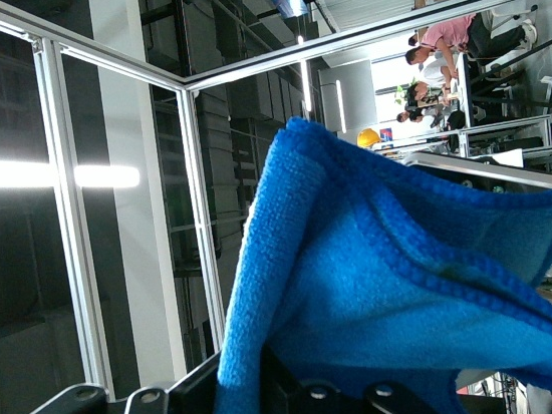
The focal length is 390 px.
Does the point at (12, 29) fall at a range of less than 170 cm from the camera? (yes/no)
yes
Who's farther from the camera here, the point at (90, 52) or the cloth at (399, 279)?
point at (90, 52)
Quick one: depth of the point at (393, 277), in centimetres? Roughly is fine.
12
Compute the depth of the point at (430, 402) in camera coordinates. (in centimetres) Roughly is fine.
13
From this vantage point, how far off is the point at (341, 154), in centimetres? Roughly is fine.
12
